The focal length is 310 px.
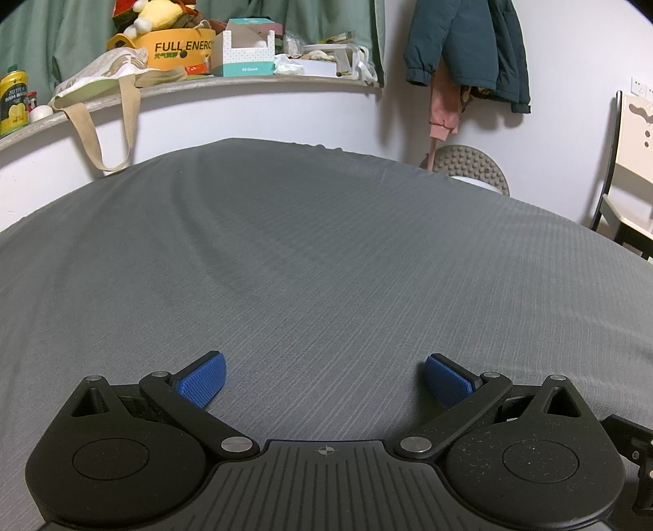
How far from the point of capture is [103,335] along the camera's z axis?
16.3 centimetres

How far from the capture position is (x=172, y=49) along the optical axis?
2.160 ft

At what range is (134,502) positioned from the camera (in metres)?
0.038

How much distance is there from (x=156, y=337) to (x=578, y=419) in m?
0.204

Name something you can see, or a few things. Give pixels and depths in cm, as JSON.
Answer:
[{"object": "grey bed sheet", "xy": [309, 253], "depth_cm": 24.4}, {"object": "dark green jacket", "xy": [469, 44], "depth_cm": 76.2}, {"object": "tote bag", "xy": [102, 82], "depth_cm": 40.9}, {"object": "cluttered shelf", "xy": [244, 83], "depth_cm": 61.7}]

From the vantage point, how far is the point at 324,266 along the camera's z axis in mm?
232

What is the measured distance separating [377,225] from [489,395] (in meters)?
0.224

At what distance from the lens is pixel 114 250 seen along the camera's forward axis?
243mm

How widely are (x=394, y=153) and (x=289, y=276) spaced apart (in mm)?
1362

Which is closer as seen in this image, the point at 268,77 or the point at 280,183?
the point at 280,183

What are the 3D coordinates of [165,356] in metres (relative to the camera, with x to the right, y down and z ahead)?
(-0.093, 0.039, 0.157)

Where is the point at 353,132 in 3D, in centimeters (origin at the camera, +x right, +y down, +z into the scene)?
(9.0, -58.8, 108.4)

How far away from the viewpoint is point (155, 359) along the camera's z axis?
0.155m

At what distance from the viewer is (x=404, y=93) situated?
1.219 metres

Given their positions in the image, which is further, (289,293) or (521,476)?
(289,293)

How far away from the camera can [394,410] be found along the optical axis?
137mm

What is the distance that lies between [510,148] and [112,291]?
161.3 cm
